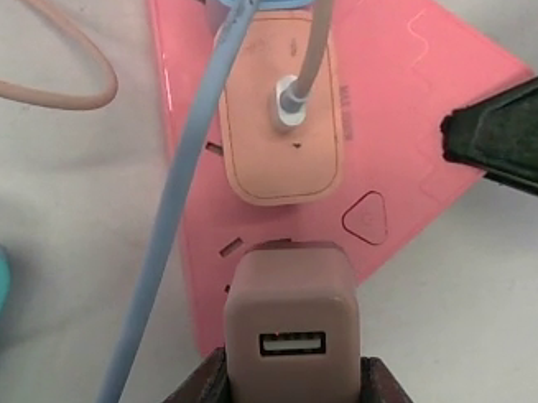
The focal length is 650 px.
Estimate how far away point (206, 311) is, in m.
0.199
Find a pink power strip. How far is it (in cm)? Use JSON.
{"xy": [415, 41], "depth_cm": 19.3}
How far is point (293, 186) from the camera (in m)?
0.159
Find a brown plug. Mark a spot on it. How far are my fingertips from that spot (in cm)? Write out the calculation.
Where the fingertips would meet: at (304, 368), depth ≈ 14.9 cm
Brown plug: at (292, 324), depth ≈ 12.4 cm
Forward = object depth - fingertip depth = 12.4 - 14.9 = -2.5 cm
Right of the fingertips ≈ -0.1 cm
Down from the fingertips ≈ -1.1 cm
Straight-line distance = sqrt(forward^2 + right^2 + down^2) = sqrt((-2.5)^2 + (-0.1)^2 + (-1.1)^2) = 2.7 cm
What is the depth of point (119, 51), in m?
0.200
